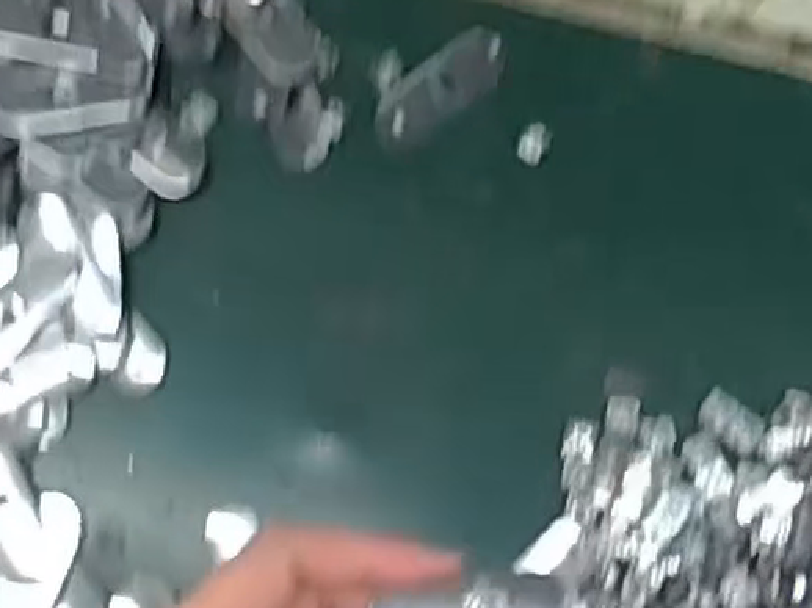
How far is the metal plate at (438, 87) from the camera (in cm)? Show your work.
Opposite edges: (376, 133), (500, 38)
Actual span ≈ 5.2 cm
Span in pixels = sqrt((500 - 376)^2 + (133 - 38)^2) = 156 px
Focal length ≈ 1130 px
Depth = focal length * actual span / span in pixels = 1130 * 5.2 / 156 = 37.7 cm
